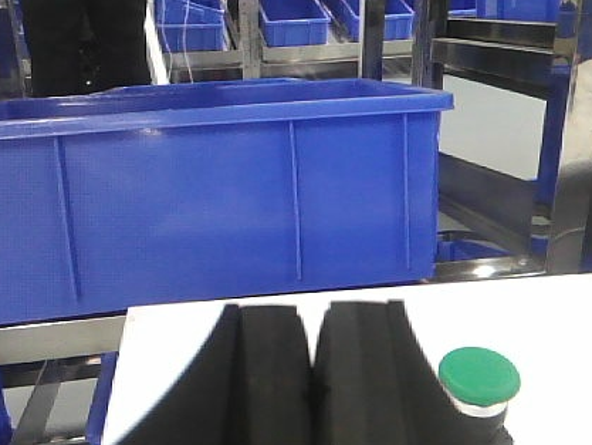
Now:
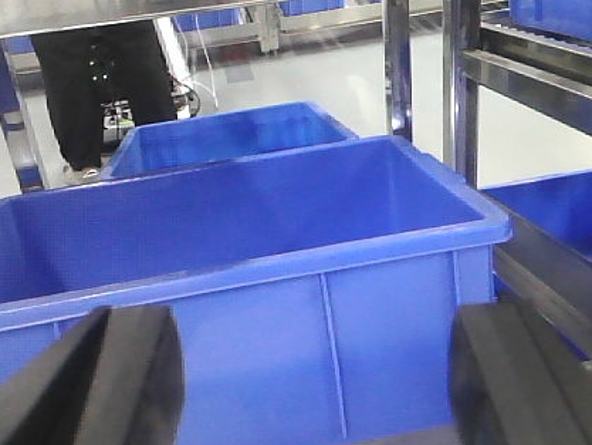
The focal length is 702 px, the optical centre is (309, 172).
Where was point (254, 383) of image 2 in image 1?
[222, 220]
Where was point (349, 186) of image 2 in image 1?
hidden
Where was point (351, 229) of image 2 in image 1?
hidden
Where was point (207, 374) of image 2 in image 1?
[182, 207]
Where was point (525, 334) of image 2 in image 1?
on the gripper
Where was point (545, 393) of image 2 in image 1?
on the gripper
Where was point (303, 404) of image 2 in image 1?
[263, 246]
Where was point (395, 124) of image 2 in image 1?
hidden
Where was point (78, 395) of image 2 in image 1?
on the gripper
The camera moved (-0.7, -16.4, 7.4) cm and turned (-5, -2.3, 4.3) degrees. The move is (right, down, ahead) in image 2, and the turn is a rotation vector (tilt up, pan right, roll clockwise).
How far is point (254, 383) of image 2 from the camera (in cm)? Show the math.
Same point in image 1: (222, 220)
Lens distortion: small
With the camera's turn undone = (222, 220) rotated by (5, 2.3, -4.3) degrees = (252, 164)
Disparity in y = 164 - 383 = -219 px
Pixels from centre = 164 - 172 = -8 px
Depth = (focal length · move down - pixels from centre · move ahead) / disparity = (702 · (-16.4) - (-8) · 7.4) / (-219) = (-11512.8 - (-59.2)) / (-219) = -11453.6 / (-219) = 52.3 cm
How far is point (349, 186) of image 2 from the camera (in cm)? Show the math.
Same point in image 1: hidden, so can't triangulate
Depth by eye ≈ 82.6 cm
